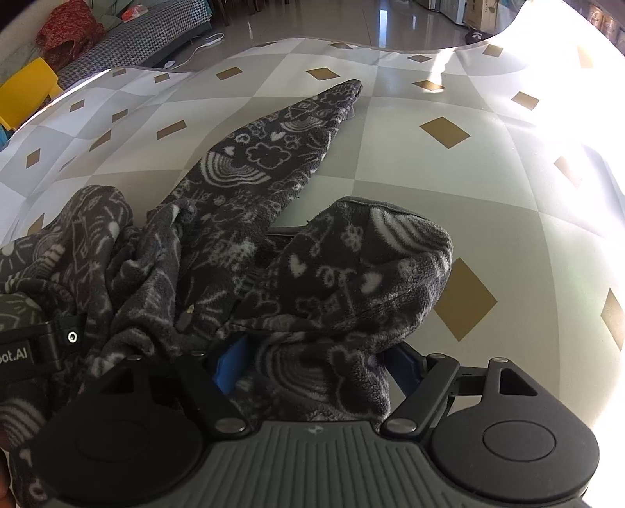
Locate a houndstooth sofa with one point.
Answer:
(129, 39)

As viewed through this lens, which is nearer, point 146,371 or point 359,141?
point 146,371

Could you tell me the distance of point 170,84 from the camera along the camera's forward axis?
59.1 centimetres

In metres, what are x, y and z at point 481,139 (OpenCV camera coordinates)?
(0.182, -0.143, 0.255)

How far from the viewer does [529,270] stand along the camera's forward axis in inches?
7.15

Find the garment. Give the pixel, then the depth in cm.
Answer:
(273, 156), 23.7 cm

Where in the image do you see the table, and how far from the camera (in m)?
(429, 176), 0.233 m

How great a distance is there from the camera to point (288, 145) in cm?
24.4

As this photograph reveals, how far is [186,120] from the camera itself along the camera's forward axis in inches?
13.51

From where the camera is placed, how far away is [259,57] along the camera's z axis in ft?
1.479

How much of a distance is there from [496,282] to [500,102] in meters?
0.357

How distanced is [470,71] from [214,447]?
64.4cm

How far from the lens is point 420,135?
10.30 inches

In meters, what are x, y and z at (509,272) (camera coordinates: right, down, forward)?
(0.146, 0.001, 0.183)

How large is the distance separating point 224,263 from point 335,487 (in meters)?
0.127

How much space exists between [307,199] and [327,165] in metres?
0.042

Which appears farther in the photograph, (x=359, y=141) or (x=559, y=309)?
(x=359, y=141)

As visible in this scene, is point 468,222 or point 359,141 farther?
point 359,141

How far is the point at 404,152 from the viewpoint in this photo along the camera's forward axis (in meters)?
0.249

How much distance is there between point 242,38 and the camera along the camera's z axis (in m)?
1.323
